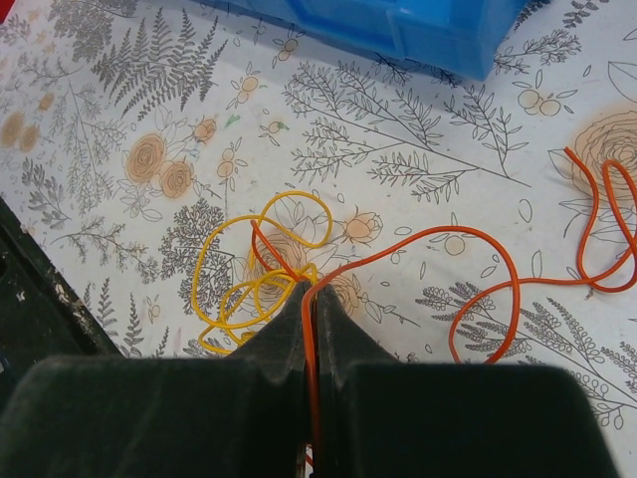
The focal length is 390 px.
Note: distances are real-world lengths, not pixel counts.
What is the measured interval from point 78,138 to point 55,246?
9.6 cm

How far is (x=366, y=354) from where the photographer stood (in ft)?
0.267

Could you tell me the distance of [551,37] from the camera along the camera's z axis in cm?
18.3

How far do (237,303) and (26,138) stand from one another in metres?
0.311

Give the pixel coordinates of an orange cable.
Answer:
[484, 234]

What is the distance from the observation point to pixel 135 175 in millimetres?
291

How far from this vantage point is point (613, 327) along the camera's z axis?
14.8cm

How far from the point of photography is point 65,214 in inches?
12.56

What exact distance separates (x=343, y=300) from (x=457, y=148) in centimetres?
9.3

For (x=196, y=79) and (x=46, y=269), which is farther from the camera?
(x=46, y=269)

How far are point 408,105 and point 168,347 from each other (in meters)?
0.199

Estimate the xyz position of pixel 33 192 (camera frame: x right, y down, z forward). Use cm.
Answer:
(-25.7, -4.6, 34.8)

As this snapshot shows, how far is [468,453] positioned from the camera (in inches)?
1.15

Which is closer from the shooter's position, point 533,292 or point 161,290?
point 533,292

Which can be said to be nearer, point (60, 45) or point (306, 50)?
point (306, 50)

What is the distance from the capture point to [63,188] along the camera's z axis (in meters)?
0.328

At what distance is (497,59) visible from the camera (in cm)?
19.2

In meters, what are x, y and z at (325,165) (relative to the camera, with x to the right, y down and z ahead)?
(0.004, -0.044, 0.221)
